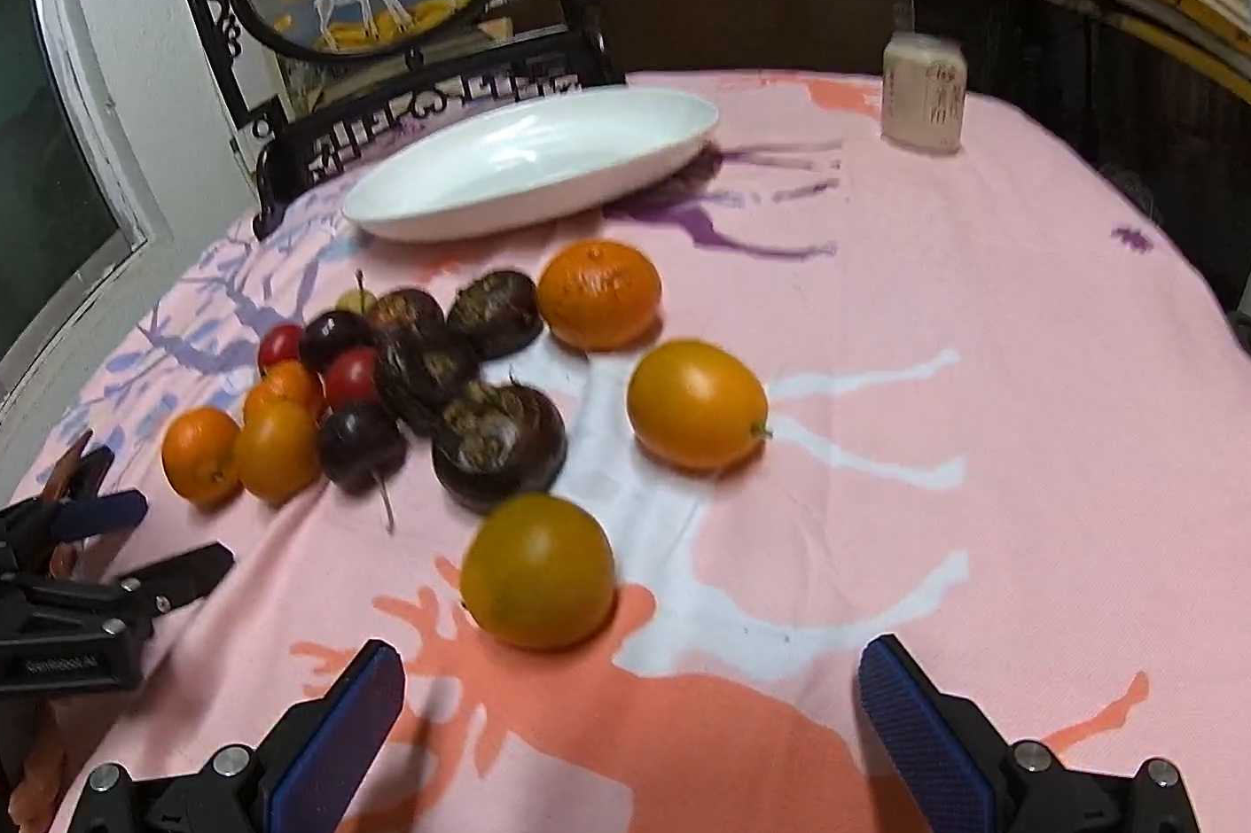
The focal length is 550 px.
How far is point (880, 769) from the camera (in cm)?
10.1
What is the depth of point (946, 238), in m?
0.220
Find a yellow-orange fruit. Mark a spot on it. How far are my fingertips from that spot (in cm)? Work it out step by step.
Where the fingertips would meet: at (640, 638), depth ≈ 12.9 cm
Yellow-orange fruit: at (539, 572), depth ≈ 11.4 cm
Ahead = object depth - fingertip depth = 11.4 - 12.9 = -1.5 cm
Right of the fingertips ≈ -2.1 cm
Down from the fingertips ≈ -1.9 cm
Total distance = sqrt(ahead^2 + right^2 + down^2) = sqrt((-1.5)^2 + (-2.1)^2 + (-1.9)^2) = 3.2 cm
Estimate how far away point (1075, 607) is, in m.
0.110
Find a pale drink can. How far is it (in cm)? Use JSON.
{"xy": [925, 91], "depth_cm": 26.6}
